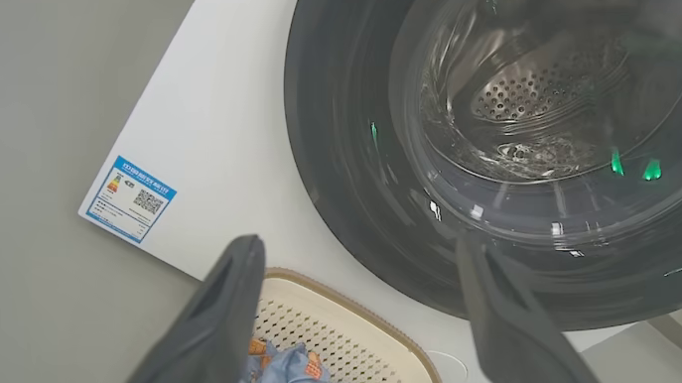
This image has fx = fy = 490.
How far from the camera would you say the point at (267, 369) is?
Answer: Approximately 49.0 cm.
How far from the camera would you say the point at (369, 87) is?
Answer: Approximately 40.2 cm.
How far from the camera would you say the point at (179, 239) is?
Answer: Approximately 55.1 cm.
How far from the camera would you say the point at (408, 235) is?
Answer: Approximately 47.3 cm.
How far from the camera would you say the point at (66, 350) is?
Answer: Approximately 48.3 cm.
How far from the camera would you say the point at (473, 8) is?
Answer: Approximately 38.1 cm.
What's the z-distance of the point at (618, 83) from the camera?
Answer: Looks like 42.0 cm.
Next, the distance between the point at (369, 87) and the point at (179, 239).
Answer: About 28.4 cm, straight-line.
